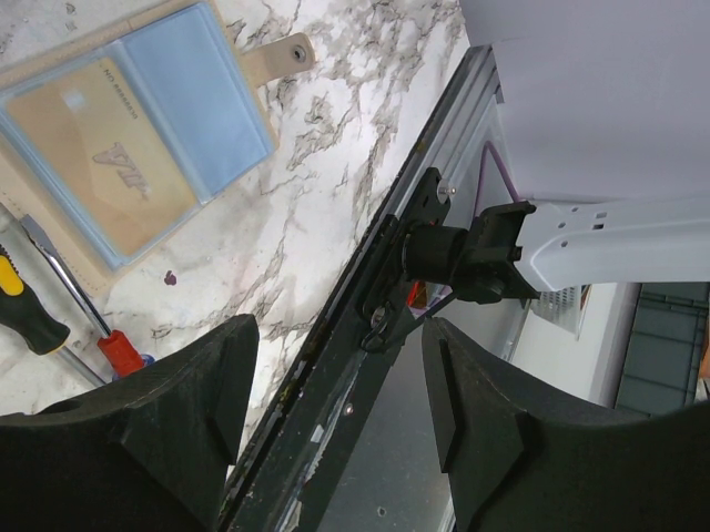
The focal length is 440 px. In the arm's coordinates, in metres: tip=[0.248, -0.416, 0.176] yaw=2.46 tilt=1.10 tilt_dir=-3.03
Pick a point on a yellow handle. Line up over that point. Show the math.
Yellow handle: at (11, 283)
Going straight down, the gripper lands at: (124, 275)
Offset right in the image ≈ -0.055 m
Offset up in the image ≈ 0.007 m
Image right, in the arm's axes = (cos(yaw), sin(yaw)) = (cos(2.46), sin(2.46)) = (-0.777, 0.630)
Image up, in the arm's axes = (-sin(yaw), cos(yaw)) = (-0.630, -0.777)
Move = offset right * image right + offset up * image up = -0.055 * (-0.777, 0.630) + 0.007 * (-0.630, -0.777) = (0.038, -0.040) m
Target = tip + move = (0.248, -0.416) + (0.038, -0.040) = (0.286, -0.456) m
Distance to move = sqrt(0.038^2 + (-0.040)^2) = 0.055 m
Lined up before the move (within 0.02 m)? 0.055 >= 0.02, so no
